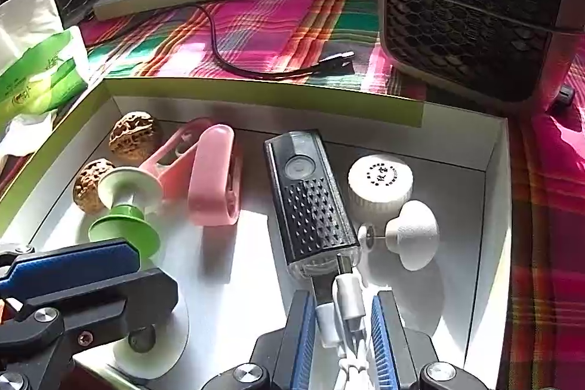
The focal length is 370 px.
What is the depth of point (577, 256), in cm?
14.3
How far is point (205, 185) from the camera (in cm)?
14.9
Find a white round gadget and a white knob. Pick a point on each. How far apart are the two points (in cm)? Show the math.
White round gadget: pixel (379, 179), depth ≈ 14.8 cm
White knob: pixel (412, 236), depth ≈ 13.0 cm
Gap in the image plane ≈ 2.4 cm
Depth gap = 14.8 − 13.0 = 1.8 cm
Straight-line distance = √(gap in the image plane² + depth gap²) = √(2.4² + 1.8²) = 3.0 cm
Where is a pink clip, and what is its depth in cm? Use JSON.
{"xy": [214, 187], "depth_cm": 14.9}
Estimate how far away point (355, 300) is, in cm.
11.6
